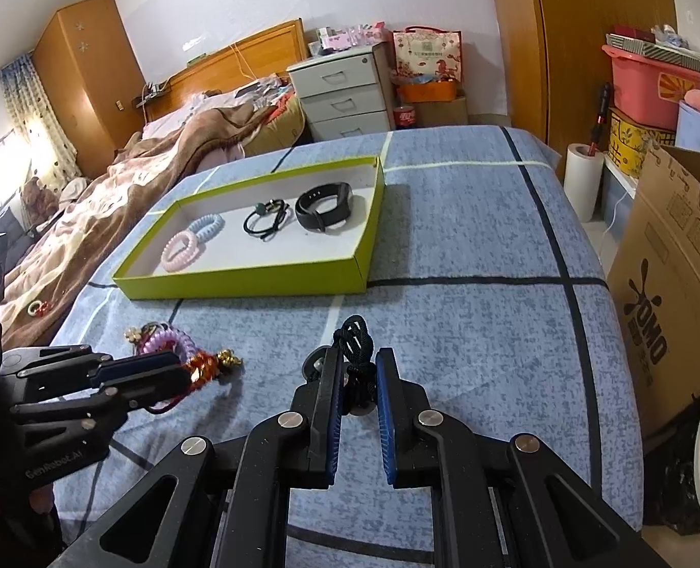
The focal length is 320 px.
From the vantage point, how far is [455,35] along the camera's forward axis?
1.10 metres

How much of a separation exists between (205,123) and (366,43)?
2.932 feet

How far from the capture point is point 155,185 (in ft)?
2.56

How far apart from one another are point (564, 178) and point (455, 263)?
3.280 feet

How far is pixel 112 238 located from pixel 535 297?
824mm

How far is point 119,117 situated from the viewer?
1.62 m

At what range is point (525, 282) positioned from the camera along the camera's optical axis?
0.595ft

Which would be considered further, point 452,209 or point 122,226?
point 122,226

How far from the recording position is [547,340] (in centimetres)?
15.1

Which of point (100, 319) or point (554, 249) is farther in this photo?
point (100, 319)

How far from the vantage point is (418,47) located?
3.917 feet

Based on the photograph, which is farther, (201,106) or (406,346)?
(201,106)

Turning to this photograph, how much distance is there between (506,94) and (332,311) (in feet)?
5.79

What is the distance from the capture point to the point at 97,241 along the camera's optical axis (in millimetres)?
630

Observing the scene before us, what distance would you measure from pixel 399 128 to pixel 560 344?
1502mm

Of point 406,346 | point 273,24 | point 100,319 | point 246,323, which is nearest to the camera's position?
point 406,346

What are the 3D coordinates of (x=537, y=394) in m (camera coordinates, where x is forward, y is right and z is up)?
(0.132, 0.095, -0.057)

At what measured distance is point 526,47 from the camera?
72.9 centimetres

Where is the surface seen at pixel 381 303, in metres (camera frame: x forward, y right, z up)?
(0.203, 0.020, -0.012)

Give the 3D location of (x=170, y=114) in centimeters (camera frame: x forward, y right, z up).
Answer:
(164.9, -122.1, 113.7)

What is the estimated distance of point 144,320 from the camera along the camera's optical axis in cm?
25.9

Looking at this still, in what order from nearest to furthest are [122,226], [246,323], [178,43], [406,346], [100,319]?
[406,346], [246,323], [100,319], [122,226], [178,43]

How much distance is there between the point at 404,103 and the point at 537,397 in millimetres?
1583
